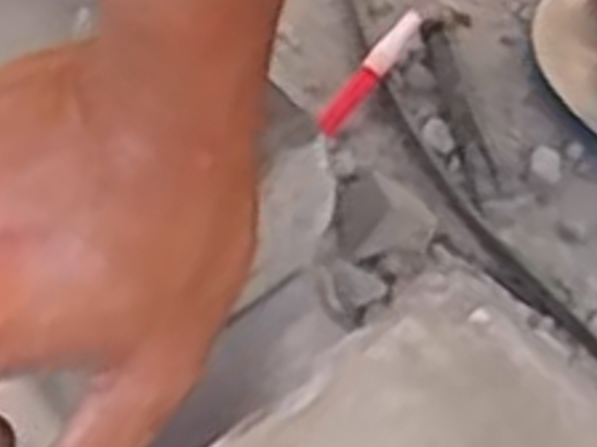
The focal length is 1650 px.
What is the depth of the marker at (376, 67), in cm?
75.1
